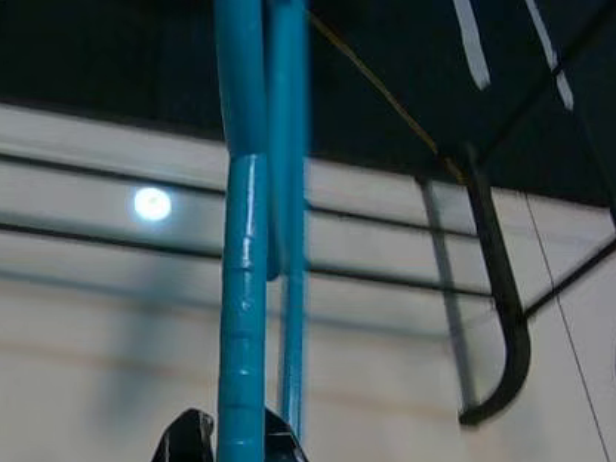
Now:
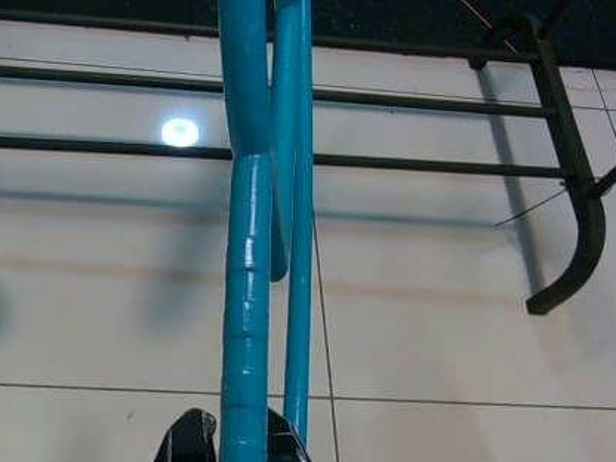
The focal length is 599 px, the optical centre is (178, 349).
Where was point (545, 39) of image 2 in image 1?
[481, 170]
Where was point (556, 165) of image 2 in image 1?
[487, 285]
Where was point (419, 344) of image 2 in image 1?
[354, 451]
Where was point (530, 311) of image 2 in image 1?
[463, 425]
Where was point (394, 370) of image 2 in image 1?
out of view
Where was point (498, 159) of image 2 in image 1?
[438, 275]
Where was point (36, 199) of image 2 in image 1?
out of view
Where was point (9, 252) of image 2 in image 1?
out of view
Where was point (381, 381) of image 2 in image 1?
out of view
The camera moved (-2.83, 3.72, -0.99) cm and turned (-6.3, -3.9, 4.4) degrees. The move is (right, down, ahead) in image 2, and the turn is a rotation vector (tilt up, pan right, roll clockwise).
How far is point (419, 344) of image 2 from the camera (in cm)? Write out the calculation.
Match in image 1: (354, 451)
Lens distortion: small
Corrected for the turn = (354, 451) rotated by (6.3, 3.9, -4.4) degrees = (402, 370)
Parallax in y = 370 − 344 = 26 px
Pixels from centre = 370 − 349 = 21 px
Depth = (focal length × move down − pixels from centre × move ahead) / parallax = (599 × 3.72 − 21 × (-0.99)) / 26 = (2228.28 − (-20.79)) / 26 = 2249.07 / 26 = 86.5 cm
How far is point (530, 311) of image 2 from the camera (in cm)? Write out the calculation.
Match in image 1: (463, 425)
Lens distortion: small
Corrected for the turn = (463, 425) rotated by (6.3, 3.9, -4.4) degrees = (515, 336)
Parallax in y = 336 − 311 = 25 px
Pixels from centre = 336 − 349 = -13 px
Depth = (focal length × move down − pixels from centre × move ahead) / parallax = (599 × 3.72 − (-13) × (-0.99)) / 25 = (2228.28 − 12.87) / 25 = 2215.41 / 25 = 88.6 cm
